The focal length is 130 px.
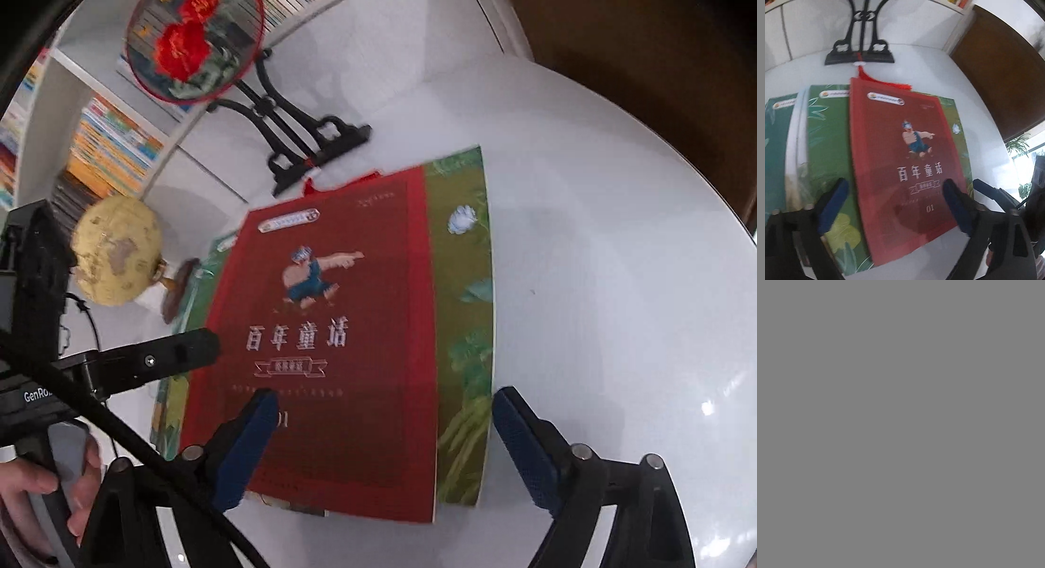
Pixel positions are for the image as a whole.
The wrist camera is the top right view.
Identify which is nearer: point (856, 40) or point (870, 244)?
point (870, 244)

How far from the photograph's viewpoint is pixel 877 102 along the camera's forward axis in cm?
16.6

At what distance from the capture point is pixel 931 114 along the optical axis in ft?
0.712

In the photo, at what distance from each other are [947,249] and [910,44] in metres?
0.505

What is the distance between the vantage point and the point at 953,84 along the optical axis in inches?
12.09

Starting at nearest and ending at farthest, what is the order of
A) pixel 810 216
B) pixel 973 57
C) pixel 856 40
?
pixel 810 216 → pixel 856 40 → pixel 973 57

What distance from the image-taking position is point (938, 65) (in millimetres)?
325

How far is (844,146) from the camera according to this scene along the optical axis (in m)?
0.126

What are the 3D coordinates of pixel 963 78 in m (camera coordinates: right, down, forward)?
(0.179, -0.184, 0.341)

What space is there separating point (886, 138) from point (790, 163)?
0.116 meters

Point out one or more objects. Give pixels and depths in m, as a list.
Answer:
- black ornamental stand [863, 53]: 0.235 m
- white counter [966, 94]: 0.310 m
- red book [902, 163]: 0.151 m

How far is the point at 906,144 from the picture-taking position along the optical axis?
0.166 meters

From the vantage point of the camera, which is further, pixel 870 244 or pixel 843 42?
pixel 843 42

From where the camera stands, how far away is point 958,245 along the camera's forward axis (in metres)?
0.156

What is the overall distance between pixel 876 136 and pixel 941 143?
104 millimetres

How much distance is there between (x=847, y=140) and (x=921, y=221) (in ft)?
0.407

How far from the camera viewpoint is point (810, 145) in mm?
108

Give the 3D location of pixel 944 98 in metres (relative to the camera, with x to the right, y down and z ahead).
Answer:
(0.085, -0.087, 0.261)
